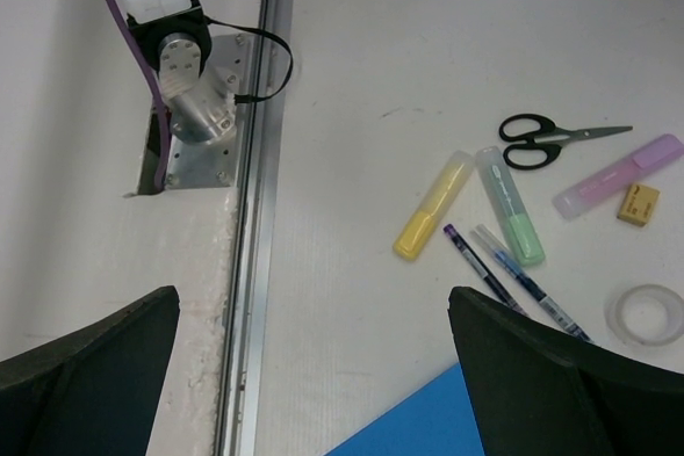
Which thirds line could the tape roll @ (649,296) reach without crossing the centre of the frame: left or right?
right
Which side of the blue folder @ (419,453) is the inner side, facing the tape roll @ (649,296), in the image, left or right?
right
